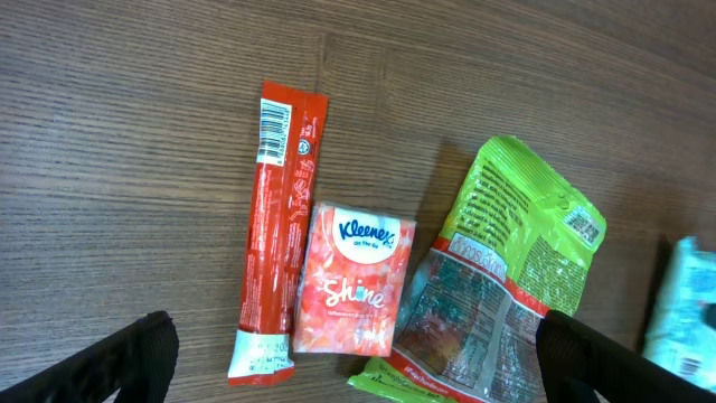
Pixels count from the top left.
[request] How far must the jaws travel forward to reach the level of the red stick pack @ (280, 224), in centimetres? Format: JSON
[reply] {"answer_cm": 8.9}
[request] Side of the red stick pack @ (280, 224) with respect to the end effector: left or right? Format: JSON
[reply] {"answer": "left"}
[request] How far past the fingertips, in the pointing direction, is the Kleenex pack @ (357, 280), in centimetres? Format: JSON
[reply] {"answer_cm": 7.5}
